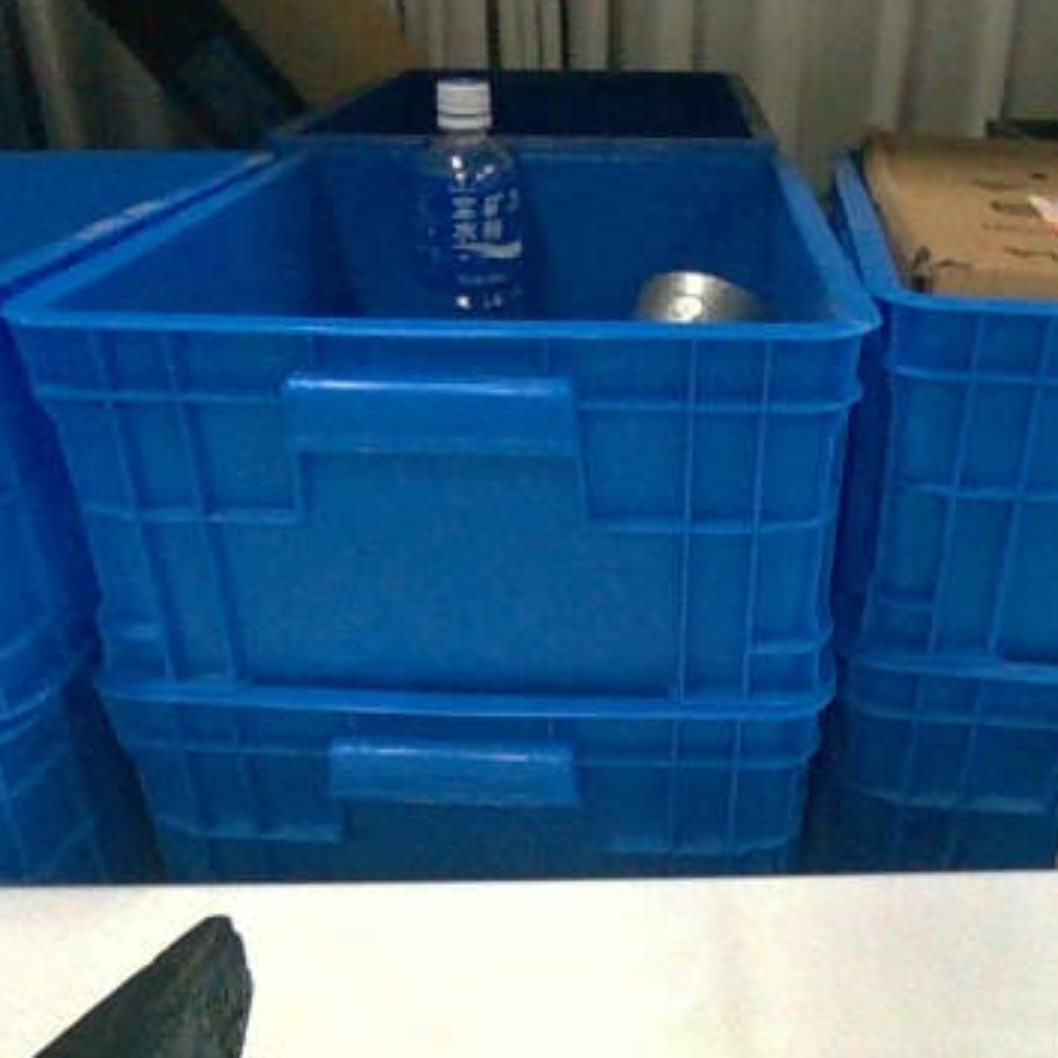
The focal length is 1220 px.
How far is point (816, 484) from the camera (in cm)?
45.8
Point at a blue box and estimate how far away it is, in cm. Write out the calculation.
Location: (343, 487)
Endpoints: (46, 404), (843, 427)
Span in pixels = sqrt((843 - 46)^2 + (427 - 404)^2) = 797 px
Actual span: about 29.1 cm
Distance from the camera = focal length * actual span / span in pixels = 1220 * 29.1 / 797 = 44.5 cm
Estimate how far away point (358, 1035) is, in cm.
42.1
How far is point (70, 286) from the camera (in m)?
0.457
